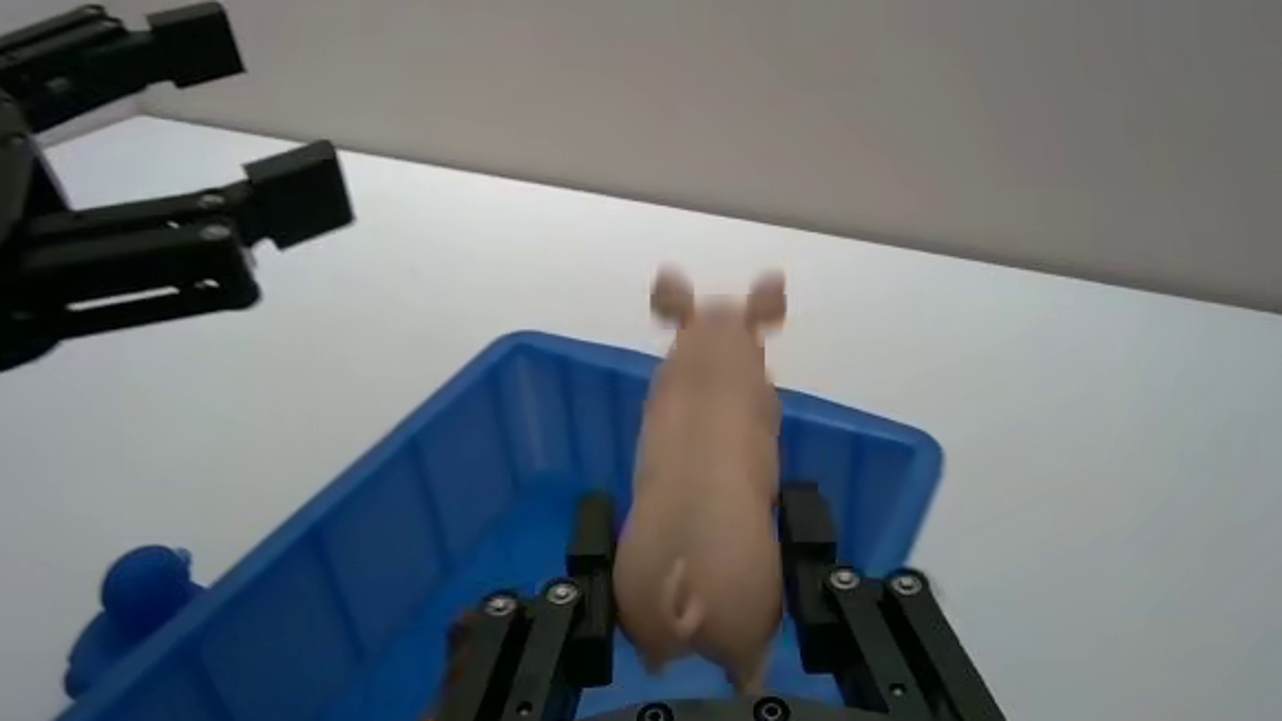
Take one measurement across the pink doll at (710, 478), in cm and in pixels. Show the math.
Real size ≈ 2.6 cm
Edge pixels: (634, 477), (775, 479)
Apparent size = √((775 - 634)² + (479 - 477)²) = 141 px
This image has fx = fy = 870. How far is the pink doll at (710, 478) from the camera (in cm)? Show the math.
Distance from the camera = focal length × real size / apparent size = 870 × 2.6 / 141 = 16.0 cm
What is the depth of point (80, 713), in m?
0.221
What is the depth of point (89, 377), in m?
0.471
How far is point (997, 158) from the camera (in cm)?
50.0
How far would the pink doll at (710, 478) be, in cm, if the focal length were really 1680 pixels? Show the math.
Distance from the camera = focal length × real size / apparent size = 1680 × 2.6 / 141 = 31.0 cm
